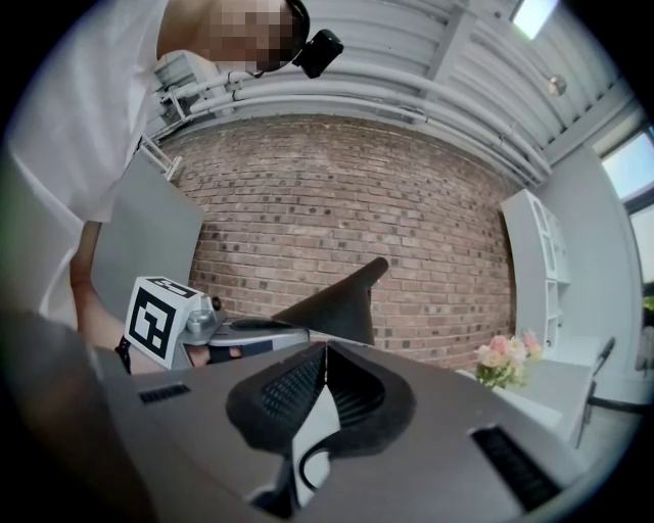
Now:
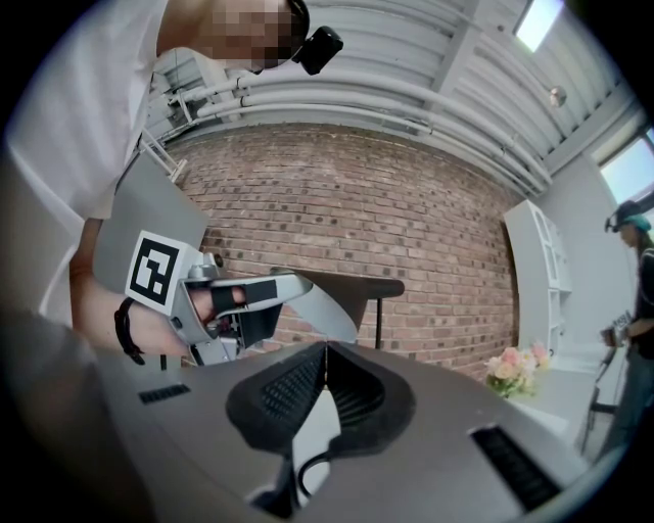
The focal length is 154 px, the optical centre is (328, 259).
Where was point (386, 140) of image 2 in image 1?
[381, 129]
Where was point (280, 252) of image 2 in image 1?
[275, 244]
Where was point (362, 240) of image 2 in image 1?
[355, 230]
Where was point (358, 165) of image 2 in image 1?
[351, 155]
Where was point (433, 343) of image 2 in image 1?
[428, 331]
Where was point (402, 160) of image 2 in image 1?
[396, 149]
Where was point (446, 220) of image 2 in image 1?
[441, 208]
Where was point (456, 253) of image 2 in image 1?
[451, 242]
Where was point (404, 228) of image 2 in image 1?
[397, 217]
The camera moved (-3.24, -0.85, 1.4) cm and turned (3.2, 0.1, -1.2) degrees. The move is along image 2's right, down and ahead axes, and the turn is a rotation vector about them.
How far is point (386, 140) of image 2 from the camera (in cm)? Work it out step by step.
Match in image 1: (381, 129)
Lens distortion: too large to triangulate
Estimated depth ≈ 106.6 cm
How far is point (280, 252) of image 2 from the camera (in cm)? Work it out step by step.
Match in image 1: (275, 244)
Lens distortion: small
With the camera's turn undone = (275, 244) rotated by (-3.2, -0.1, 1.2) degrees = (275, 252)
Disparity in x = 275 - 280 = -5 px, too small to triangulate
Estimated depth ≈ 74.6 cm
